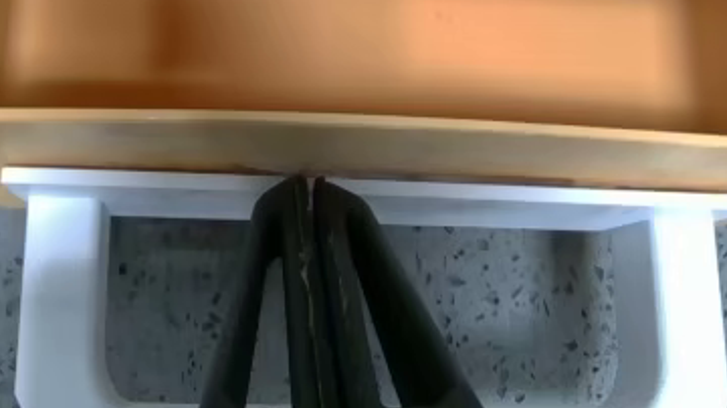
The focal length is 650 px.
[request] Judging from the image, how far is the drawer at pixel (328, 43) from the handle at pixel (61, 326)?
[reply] about 81 millimeters
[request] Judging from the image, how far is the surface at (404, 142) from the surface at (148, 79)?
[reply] about 59 millimeters
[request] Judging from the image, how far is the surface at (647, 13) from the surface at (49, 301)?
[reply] about 147 millimeters
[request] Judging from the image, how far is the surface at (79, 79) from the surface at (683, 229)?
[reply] about 132 millimeters
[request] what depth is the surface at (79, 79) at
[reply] about 131 millimeters
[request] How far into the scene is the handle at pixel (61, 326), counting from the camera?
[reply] about 120 millimeters
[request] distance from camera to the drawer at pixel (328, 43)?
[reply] about 143 millimeters
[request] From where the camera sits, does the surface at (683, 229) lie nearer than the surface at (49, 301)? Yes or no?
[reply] no
